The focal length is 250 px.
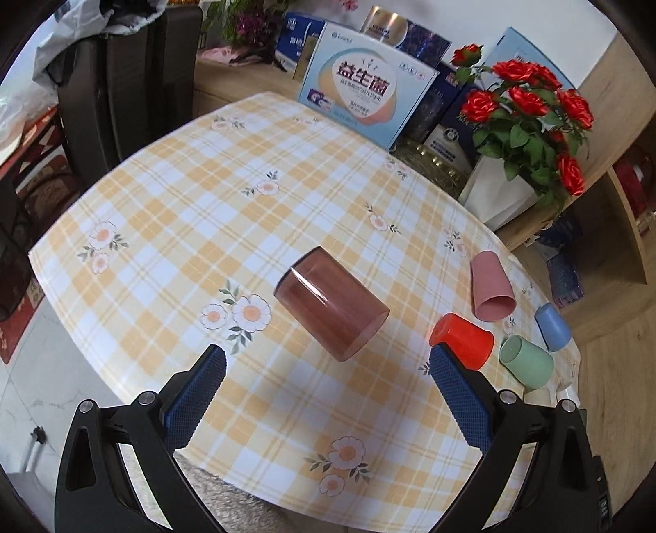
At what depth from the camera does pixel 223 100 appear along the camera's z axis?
49.7 cm

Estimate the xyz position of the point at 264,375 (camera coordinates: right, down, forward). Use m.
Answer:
(-0.058, 0.097, 0.219)

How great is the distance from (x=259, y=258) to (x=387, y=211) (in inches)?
8.77

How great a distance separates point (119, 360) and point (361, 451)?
257mm

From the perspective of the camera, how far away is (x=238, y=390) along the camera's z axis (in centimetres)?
20.4

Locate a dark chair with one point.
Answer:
[123, 94]

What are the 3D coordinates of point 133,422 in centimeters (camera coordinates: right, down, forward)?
(-5.9, 4.6, 5.0)

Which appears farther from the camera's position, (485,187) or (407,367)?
(485,187)

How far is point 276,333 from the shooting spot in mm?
243

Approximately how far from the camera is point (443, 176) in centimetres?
59.7

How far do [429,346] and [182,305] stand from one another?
29.5 cm

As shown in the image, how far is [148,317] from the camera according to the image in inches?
7.92

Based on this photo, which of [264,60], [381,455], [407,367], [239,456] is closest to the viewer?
[239,456]

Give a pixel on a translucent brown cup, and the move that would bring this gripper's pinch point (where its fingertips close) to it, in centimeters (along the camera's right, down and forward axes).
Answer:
[331, 304], offset (0.4, -0.8, 7.5)

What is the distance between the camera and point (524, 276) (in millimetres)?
475

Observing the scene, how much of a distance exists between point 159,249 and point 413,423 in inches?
13.72

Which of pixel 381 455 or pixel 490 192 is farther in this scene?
pixel 490 192

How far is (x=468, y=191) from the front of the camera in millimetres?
494

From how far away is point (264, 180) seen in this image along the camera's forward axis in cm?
33.3
